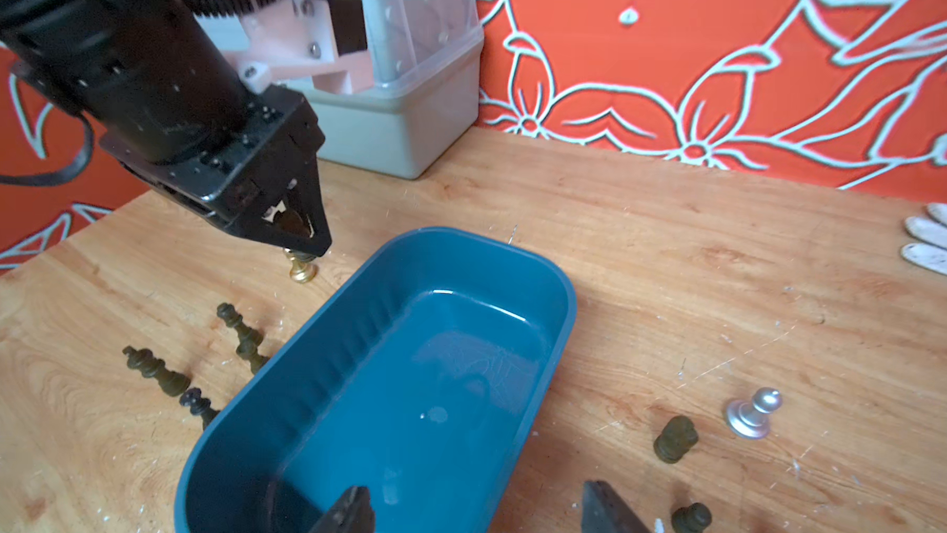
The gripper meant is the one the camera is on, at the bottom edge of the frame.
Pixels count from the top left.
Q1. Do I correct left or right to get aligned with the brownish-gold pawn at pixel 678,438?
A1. right

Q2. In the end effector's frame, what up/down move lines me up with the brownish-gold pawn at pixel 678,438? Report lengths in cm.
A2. down by 7.9

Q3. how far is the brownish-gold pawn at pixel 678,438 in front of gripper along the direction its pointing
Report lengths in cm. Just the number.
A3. 9.6

